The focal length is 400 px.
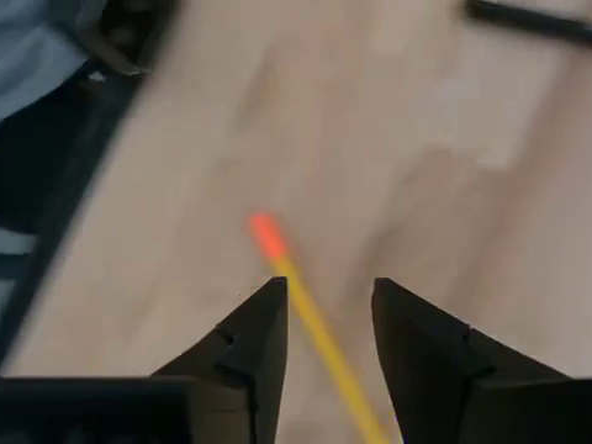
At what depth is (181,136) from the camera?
21.5 centimetres

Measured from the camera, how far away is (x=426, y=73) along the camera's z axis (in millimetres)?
200

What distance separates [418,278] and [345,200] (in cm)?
5.2

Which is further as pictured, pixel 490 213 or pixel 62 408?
pixel 490 213

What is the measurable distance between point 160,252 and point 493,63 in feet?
0.636

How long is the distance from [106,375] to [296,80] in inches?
7.25

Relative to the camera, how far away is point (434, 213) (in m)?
0.194

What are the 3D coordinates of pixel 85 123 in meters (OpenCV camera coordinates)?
(-0.117, -0.054, 0.222)

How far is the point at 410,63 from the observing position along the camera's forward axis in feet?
0.661

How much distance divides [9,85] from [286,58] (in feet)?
0.528

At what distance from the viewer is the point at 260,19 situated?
0.214m

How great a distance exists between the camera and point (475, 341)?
0.071 m

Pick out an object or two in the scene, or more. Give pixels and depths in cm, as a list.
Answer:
- yellow pencil [318, 332]: 19.7 cm

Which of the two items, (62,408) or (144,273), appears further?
(144,273)

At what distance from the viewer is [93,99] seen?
221 mm

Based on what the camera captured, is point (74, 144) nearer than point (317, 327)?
No

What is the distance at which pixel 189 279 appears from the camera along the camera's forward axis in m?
0.208

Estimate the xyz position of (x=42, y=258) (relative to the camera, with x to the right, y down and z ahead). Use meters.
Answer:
(-0.140, 0.020, 0.220)
